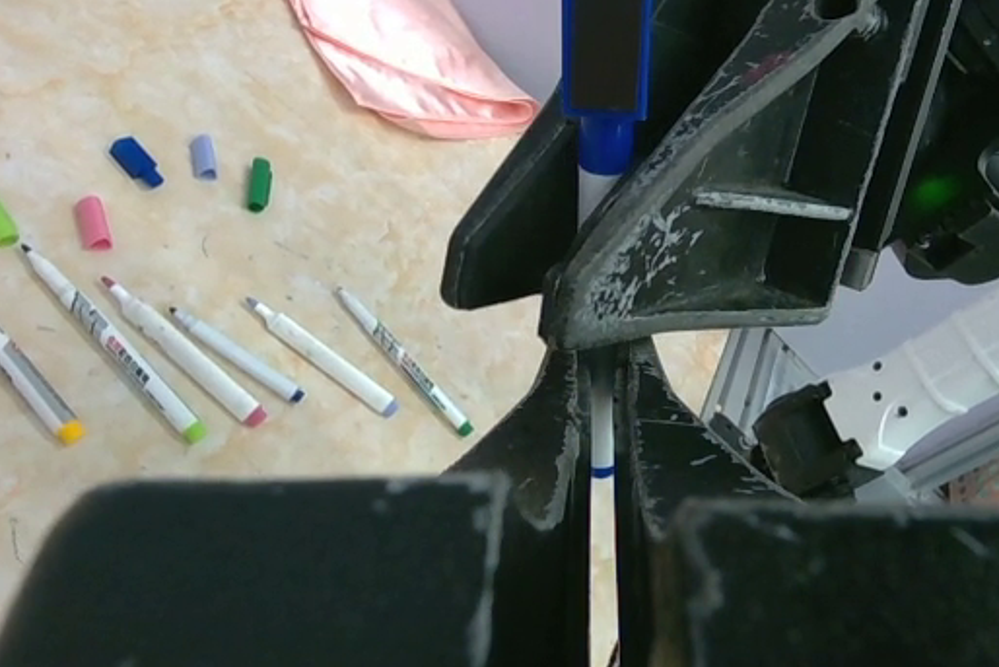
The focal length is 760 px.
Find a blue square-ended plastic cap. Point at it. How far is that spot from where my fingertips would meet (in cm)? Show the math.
Where the fingertips would meet: at (609, 348), depth ~ 14.9 cm
Blue square-ended plastic cap: at (133, 158), depth ~ 45.2 cm
Ahead = object depth - fingertip depth = 45.2 - 14.9 = 30.3 cm
Right of the fingertips ~ -28.4 cm
Down from the fingertips ~ -7.4 cm
Distance = sqrt(ahead**2 + right**2 + down**2) = sqrt(30.3**2 + (-28.4)**2 + (-7.4)**2) = 42.2 cm
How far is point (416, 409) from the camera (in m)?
0.495
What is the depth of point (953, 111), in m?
0.247
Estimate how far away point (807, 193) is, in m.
0.156
